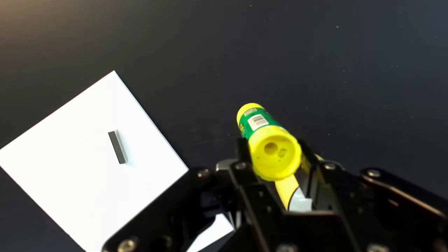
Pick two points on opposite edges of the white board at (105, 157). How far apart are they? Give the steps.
Actual size ≈ 21.7 cm
Endpoints: (40, 207), (153, 122)
Size in pixels = √((153 - 40)² + (207 - 122)²) = 141 px
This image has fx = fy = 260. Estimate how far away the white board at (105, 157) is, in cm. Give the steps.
Depth = focal length · actual size / size in pixels = 260 · 21.7 / 141 = 40.0 cm
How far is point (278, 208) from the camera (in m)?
0.091
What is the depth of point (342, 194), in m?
0.098
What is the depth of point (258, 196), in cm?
9.6
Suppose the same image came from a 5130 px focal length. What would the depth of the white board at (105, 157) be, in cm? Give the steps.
Depth = focal length · actual size / size in pixels = 5130 · 21.7 / 141 = 789.5 cm
